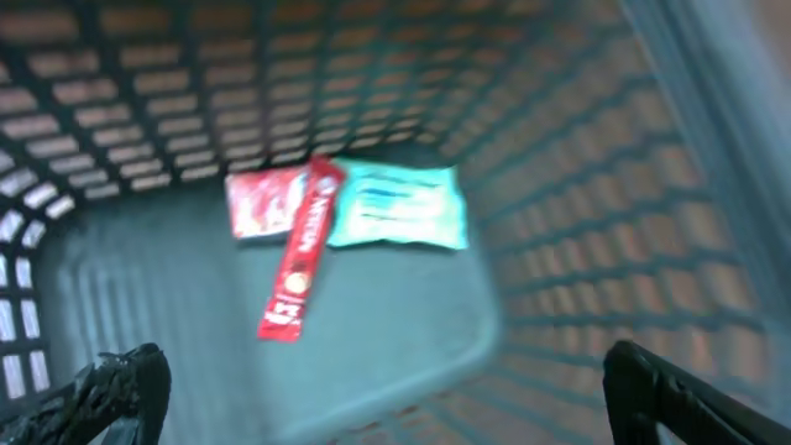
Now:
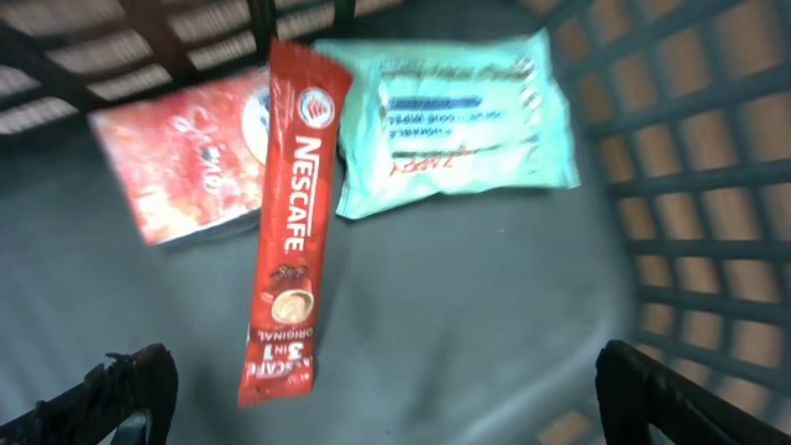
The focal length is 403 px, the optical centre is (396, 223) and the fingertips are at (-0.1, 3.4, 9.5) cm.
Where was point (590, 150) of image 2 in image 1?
[479, 232]
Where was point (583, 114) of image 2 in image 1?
[473, 211]
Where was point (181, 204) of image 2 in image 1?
[254, 220]
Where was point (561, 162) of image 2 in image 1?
[456, 234]
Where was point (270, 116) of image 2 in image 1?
[304, 187]
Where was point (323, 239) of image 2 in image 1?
[319, 249]
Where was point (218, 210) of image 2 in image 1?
[271, 226]
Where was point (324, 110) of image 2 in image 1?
[330, 187]
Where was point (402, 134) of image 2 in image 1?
[367, 205]
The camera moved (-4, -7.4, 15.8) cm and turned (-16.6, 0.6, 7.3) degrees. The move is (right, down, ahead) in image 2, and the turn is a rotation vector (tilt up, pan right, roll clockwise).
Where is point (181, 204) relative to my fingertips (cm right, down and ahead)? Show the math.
Same point in image 1: (254, 220)
Lens distortion: small
Without the rotation = (254, 220) rotated by (16.6, -0.6, -7.3) degrees = (237, 119)
Parallax in y = 119 - 204 = -85 px
Pixels from centre = 119 - 223 = -104 px
Depth = (focal length * move down - pixels from centre * move ahead) / parallax = (403 * (-7.4) - (-104) * 15.8) / (-85) = (-2982.2 - (-1643.2)) / (-85) = -1339 / (-85) = 15.8 cm
Right of the camera = (x - centre x) * depth / focal length = (181 - 396) * 15.8 / 403 = -8.4 cm
Down from the camera = (y - centre y) * depth / focal length = (204 - 223) * 15.8 / 403 = -0.7 cm
From the fingertips = (right, down, depth) - fingertips = (-8.4, -0.7, 15.8) - (-0.1, 3.4, 9.5) = (-8.3, -4.1, 6.3) cm
If I closed now, would that point be between the fingertips? no
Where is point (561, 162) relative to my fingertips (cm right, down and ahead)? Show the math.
Same point in image 1: (456, 234)
Lens distortion: small
Without the rotation = (456, 234) rotated by (16.6, -0.6, -7.3) degrees = (447, 107)
Parallax in x = 447 - 561 = -114 px
Pixels from centre = 447 - 396 = 51 px
Depth = (focal length * move right - pixels from centre * move ahead) / parallax = (403 * (-4) - 51 * 15.8) / (-114) = (-1612 - 805.8) / (-114) = -2417.8 / (-114) = 21.2 cm
Right of the camera = (x - centre x) * depth / focal length = (561 - 396) * 21.2 / 403 = 8.7 cm
Down from the camera = (y - centre y) * depth / focal length = (162 - 223) * 21.2 / 403 = -3.2 cm
From the fingertips = (right, down, depth) - fingertips = (8.7, -3.2, 21.2) - (-0.1, 3.4, 9.5) = (8.8, -6.6, 11.7) cm
If I closed now, would that point be between the fingertips? no
